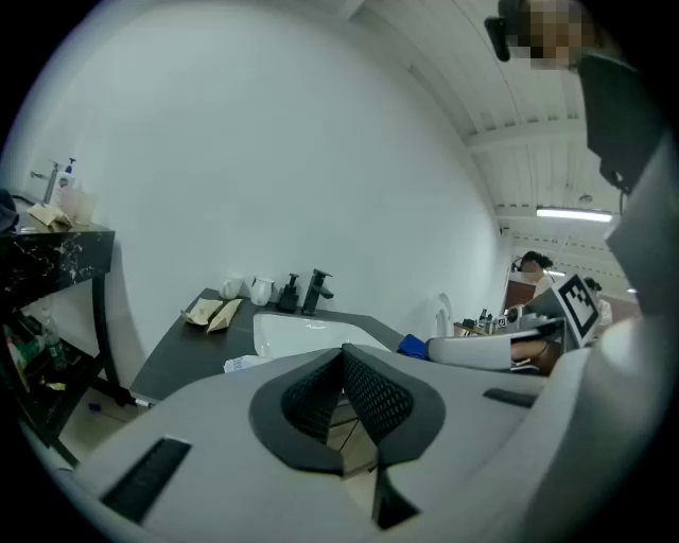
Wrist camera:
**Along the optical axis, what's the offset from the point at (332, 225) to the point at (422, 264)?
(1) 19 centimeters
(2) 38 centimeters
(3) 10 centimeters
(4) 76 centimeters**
2

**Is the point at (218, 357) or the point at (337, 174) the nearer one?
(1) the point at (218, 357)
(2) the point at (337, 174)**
1

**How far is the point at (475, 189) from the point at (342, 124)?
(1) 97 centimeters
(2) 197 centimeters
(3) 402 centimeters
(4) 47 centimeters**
2

